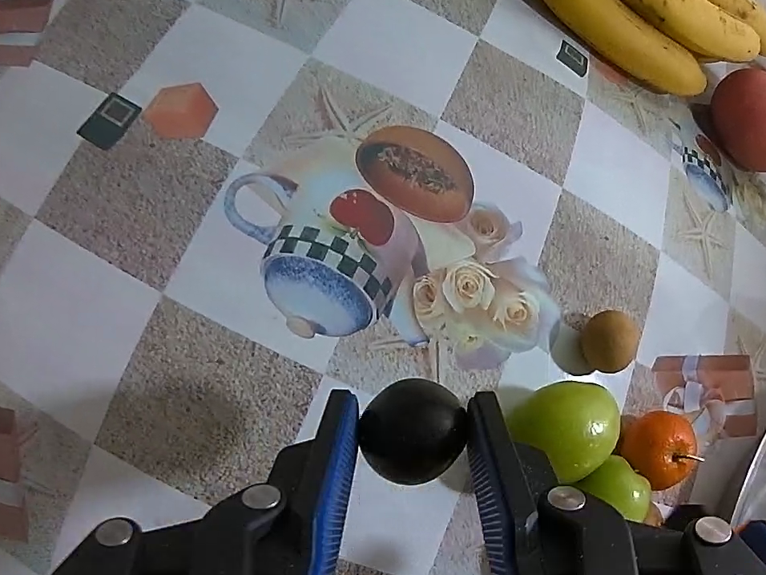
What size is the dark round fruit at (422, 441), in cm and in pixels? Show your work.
Real span: about 2.6 cm
Endpoints: (376, 395), (449, 468)
Span in the image = sqrt((449 - 376)^2 + (468 - 395)^2) = 103 px
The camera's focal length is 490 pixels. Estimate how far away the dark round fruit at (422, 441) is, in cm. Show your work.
Distance from the camera = focal length * real span / span in the image = 490 * 2.6 / 103 = 12.4 cm
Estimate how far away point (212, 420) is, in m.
0.159
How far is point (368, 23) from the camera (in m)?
0.220
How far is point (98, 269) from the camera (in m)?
0.159
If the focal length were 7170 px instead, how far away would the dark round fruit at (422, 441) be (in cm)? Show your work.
Distance from the camera = focal length * real span / span in the image = 7170 * 2.6 / 103 = 181.0 cm
